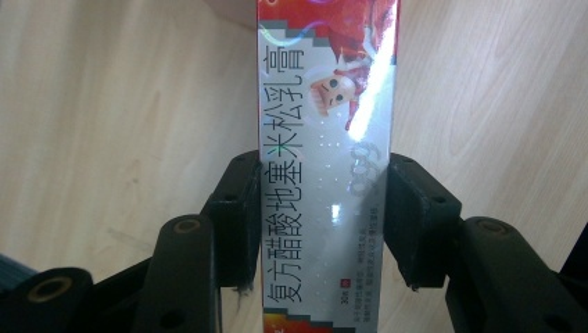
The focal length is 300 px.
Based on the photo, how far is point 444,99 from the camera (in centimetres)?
26.2

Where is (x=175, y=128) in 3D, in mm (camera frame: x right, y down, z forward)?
(-118, -38, 300)

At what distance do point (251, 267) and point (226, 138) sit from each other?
22.7 cm

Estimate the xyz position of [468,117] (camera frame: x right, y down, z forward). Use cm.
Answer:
(15.1, -4.3, 26.0)

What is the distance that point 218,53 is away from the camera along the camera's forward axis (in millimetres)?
286

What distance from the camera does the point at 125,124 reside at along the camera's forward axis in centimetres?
30.7

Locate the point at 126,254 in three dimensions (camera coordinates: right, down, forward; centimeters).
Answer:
(-18.0, 9.5, 32.3)

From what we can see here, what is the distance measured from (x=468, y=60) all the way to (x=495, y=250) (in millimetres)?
247

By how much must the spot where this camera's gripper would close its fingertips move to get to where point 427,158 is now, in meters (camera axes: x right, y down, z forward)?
(0.110, -0.015, 0.155)

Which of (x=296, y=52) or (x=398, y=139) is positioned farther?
(x=398, y=139)

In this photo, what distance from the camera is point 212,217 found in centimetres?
7.4

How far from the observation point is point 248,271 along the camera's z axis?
0.257 ft

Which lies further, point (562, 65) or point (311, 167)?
point (562, 65)

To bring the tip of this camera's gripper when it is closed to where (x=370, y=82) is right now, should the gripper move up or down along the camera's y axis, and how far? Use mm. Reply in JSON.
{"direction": "up", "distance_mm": 32}

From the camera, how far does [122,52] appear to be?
300 millimetres

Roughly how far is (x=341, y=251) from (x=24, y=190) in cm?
39.5

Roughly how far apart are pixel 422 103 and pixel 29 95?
39.8 centimetres

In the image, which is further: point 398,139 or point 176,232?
point 398,139

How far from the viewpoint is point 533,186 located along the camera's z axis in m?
0.259

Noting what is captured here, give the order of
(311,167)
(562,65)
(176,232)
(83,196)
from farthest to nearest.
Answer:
(83,196) → (562,65) → (311,167) → (176,232)

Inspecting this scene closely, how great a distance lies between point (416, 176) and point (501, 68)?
23.7 cm

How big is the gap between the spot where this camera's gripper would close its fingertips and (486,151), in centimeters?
21.7

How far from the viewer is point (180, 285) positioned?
5.4cm

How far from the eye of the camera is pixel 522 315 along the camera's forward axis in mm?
47

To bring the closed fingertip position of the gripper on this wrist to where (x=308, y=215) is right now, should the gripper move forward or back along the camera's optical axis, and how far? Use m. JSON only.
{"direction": "back", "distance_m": 0.019}

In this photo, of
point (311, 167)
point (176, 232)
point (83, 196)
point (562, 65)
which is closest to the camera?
point (176, 232)

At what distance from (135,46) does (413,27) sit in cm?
26.4
